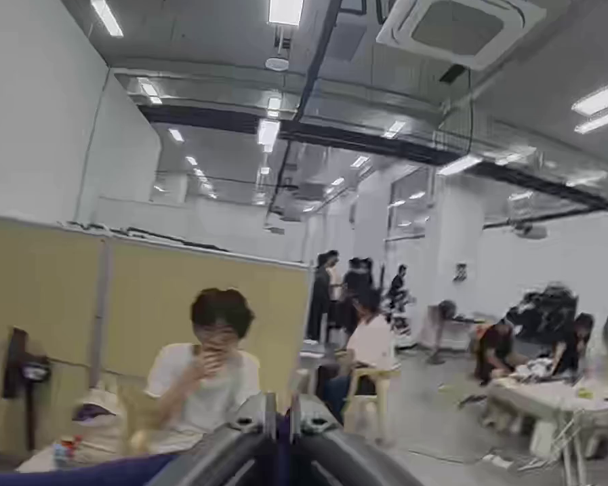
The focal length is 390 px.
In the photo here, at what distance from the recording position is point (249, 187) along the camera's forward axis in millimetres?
6845

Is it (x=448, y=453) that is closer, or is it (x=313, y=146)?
(x=448, y=453)

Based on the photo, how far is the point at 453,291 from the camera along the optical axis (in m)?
7.46

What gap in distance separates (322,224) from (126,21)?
5.14 meters

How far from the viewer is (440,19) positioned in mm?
2513

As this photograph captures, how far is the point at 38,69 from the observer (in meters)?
2.14

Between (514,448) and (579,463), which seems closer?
(579,463)

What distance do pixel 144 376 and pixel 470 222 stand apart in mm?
7378

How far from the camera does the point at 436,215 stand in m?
7.50

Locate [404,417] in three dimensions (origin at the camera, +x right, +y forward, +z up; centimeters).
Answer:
(108.1, 372.8, -182.7)

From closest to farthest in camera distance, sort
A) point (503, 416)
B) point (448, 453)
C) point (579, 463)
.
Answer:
point (579, 463), point (448, 453), point (503, 416)

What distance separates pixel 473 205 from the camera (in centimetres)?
765.5

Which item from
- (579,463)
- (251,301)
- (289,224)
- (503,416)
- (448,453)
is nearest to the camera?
(251,301)

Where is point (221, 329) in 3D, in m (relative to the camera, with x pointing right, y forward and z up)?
(-0.302, 1.376, -0.318)

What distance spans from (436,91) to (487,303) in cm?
448.0

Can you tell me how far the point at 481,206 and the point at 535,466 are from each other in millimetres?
6066

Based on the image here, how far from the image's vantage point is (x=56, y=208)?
9.283 ft

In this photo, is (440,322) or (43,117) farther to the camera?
(440,322)

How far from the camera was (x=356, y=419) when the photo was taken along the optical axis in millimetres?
3213

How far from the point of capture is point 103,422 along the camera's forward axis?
1476 mm

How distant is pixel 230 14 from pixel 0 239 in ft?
17.37

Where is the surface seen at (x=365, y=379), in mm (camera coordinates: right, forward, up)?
(501, 2976, -1103)

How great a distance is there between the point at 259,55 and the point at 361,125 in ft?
7.57
